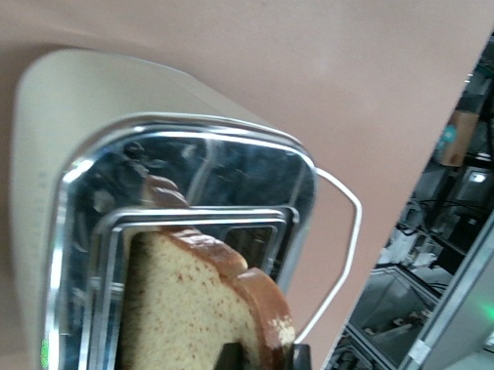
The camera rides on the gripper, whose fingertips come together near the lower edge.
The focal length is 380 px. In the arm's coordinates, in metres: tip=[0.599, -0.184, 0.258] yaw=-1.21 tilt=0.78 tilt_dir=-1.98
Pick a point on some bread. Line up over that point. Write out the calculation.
Bread: at (196, 300)
Going straight down, the gripper lands at: (105, 157)
Offset right in the picture ≈ -0.013 m (as if seen from straight overhead; perspective puts the point's pixel right of the landing spot)
Offset up in the picture ≈ 0.018 m (as if seen from straight overhead; perspective puts the point's pixel below the landing spot)
Picture right, in the arm's axes = (cos(yaw), sin(yaw)) = (cos(-1.21), sin(-1.21)) = (0.353, -0.936)
Picture up, in the arm's axes = (-sin(yaw), cos(yaw)) = (0.936, 0.353)
Move = offset right · picture right + offset up · picture up = -0.013 · (0.353, -0.936) + 0.018 · (0.936, 0.353) = (0.012, 0.019) m
Target = tip + move = (0.599, -0.184) + (0.012, 0.019) = (0.611, -0.165) m
Length of the move = √(0.012² + 0.019²) = 0.022 m
Lined up before the move (within 0.02 m)? 0.022 ≥ 0.02, so no
